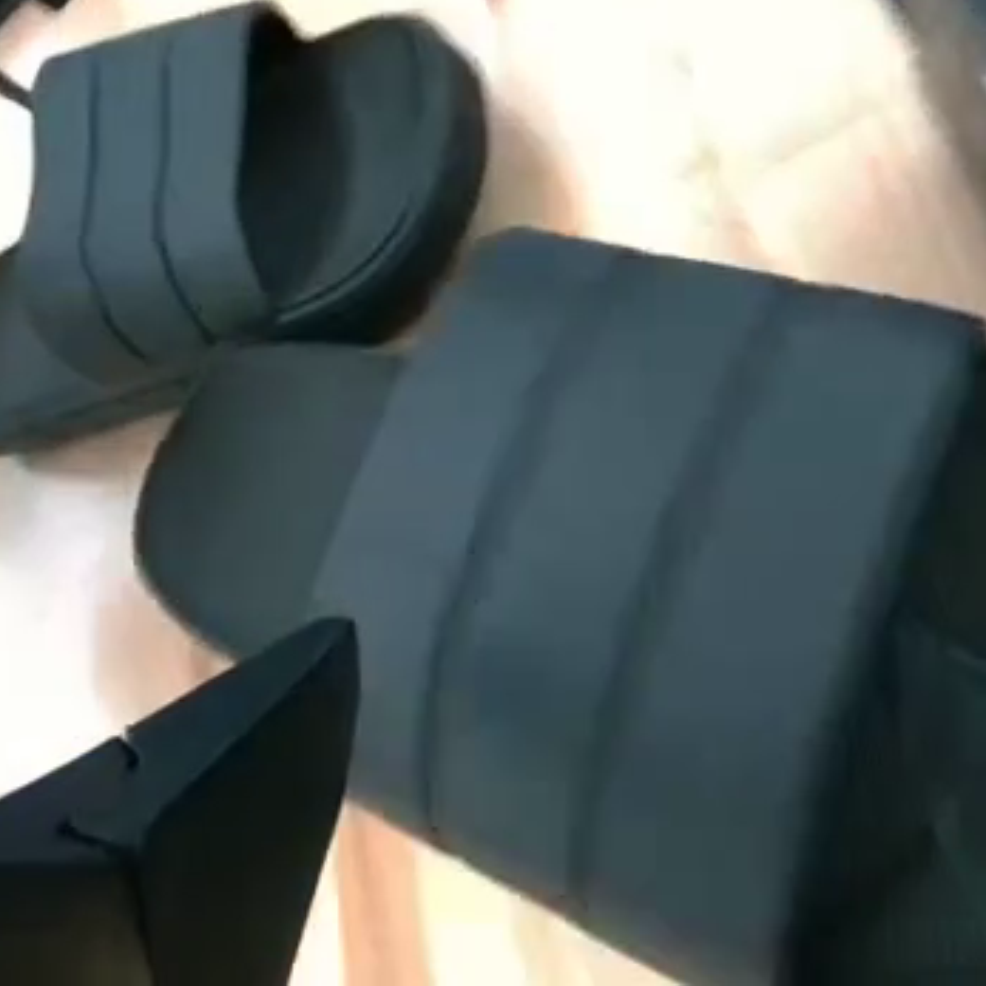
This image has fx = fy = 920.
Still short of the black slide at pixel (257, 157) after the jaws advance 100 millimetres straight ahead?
Yes.
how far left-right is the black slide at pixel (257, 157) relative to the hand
Left by 88 millimetres.
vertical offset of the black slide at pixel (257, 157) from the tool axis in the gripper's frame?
Up by 54 millimetres.
